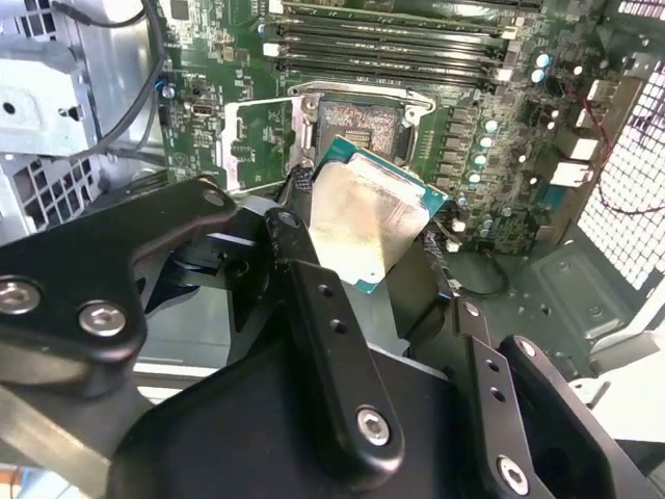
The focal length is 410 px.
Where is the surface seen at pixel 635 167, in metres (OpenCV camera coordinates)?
(0.183, -0.048, 0.245)

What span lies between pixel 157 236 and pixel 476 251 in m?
0.318

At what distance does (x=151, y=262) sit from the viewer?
0.267 feet

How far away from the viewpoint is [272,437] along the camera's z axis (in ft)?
0.198

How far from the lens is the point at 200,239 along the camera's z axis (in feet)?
0.322

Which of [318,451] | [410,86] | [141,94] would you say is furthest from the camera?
[410,86]

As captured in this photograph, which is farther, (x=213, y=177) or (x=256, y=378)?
(x=213, y=177)

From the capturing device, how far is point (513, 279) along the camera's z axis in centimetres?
32.7

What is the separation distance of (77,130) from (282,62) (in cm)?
12.7

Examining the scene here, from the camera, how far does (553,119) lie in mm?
279

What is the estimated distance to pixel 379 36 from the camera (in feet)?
0.856

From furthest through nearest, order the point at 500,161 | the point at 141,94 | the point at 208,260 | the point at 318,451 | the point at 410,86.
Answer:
the point at 500,161 → the point at 410,86 → the point at 141,94 → the point at 208,260 → the point at 318,451

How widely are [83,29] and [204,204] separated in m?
0.260

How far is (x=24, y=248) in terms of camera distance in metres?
0.064

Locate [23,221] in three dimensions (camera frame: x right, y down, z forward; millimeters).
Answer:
(-191, -16, 254)

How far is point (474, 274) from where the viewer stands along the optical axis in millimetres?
333

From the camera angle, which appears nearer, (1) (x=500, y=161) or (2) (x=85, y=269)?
(2) (x=85, y=269)

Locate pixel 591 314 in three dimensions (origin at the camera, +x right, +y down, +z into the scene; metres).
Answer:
(0.158, 0.041, 0.248)

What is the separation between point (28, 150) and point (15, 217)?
53 millimetres

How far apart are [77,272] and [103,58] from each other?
0.285 meters

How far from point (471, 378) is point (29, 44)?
0.273 m

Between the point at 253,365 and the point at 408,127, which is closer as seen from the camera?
the point at 253,365

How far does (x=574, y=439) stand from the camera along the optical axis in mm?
87
